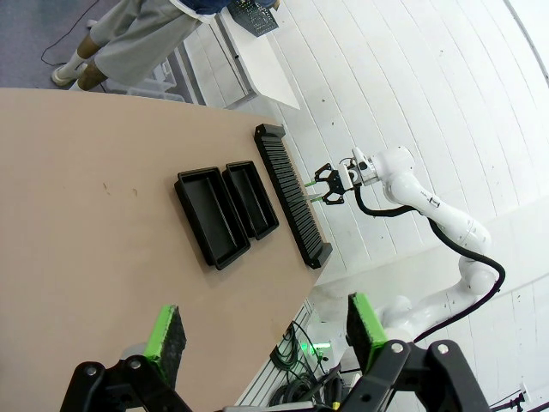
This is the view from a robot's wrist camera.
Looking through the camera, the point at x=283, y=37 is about 2.11 meters away.
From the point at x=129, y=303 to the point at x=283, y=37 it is 2.27 meters.
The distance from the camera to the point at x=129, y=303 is 0.39 meters.
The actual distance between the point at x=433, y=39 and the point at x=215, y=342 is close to 2.18 meters.
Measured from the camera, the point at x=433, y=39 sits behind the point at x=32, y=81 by 0.55 meters.
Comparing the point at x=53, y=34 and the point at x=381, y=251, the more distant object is the point at x=381, y=251.
